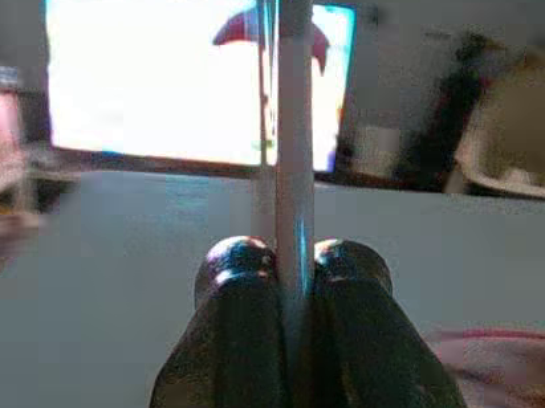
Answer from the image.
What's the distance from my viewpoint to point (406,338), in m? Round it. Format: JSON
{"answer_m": 0.07}

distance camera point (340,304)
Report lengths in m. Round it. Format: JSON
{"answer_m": 0.07}

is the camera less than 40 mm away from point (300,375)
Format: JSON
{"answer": false}

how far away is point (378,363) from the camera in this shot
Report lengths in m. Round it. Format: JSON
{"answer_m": 0.06}

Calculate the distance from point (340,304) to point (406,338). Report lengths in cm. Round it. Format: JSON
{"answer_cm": 1}

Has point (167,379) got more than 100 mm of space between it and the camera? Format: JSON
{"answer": false}

